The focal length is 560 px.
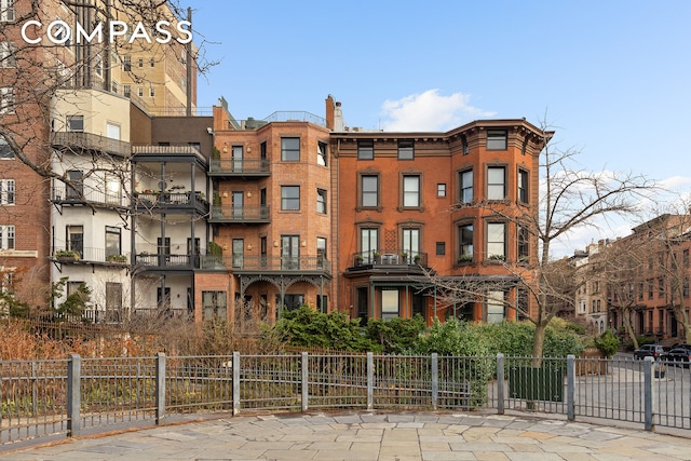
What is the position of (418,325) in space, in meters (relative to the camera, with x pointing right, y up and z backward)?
(2.61, -3.40, -20.20)

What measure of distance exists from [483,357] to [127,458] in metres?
8.25

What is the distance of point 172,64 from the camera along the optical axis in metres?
56.5

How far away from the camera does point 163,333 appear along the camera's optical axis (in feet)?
62.4

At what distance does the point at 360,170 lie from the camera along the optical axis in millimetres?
35406

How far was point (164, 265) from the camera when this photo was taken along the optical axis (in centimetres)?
3375

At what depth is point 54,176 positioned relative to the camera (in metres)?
8.27

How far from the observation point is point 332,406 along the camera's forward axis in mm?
14094

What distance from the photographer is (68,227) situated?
32344mm

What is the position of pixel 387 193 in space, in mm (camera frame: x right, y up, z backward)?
(2600, 2296, -35312)

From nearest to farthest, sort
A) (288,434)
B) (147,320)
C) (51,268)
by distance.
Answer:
(288,434), (147,320), (51,268)

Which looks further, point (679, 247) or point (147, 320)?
point (679, 247)

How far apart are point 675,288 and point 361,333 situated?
38997mm

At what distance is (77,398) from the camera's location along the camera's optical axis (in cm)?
1056

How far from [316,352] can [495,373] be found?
6.28 m

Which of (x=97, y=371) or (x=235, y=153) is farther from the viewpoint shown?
(x=235, y=153)

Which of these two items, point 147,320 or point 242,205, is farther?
point 242,205

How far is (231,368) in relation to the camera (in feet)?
46.1

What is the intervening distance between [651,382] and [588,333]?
24.5 meters

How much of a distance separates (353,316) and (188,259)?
35.4ft

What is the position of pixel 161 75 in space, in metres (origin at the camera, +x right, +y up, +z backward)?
(-18.06, 15.26, -55.41)

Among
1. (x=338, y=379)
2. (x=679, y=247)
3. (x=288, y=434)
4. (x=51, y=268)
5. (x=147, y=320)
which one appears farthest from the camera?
(x=679, y=247)

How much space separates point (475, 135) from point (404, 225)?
6838 millimetres
